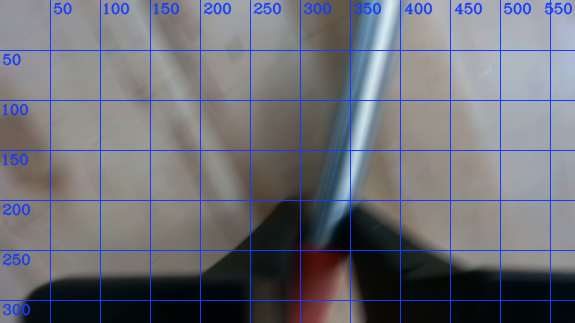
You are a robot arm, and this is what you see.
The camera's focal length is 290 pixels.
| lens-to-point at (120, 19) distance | 77 mm |
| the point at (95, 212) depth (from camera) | 87 mm |
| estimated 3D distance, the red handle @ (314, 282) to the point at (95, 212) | 69 mm |
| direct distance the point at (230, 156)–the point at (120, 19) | 47 mm |
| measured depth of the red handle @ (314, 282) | 82 mm |
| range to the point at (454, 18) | 78 mm |
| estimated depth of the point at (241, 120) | 85 mm |
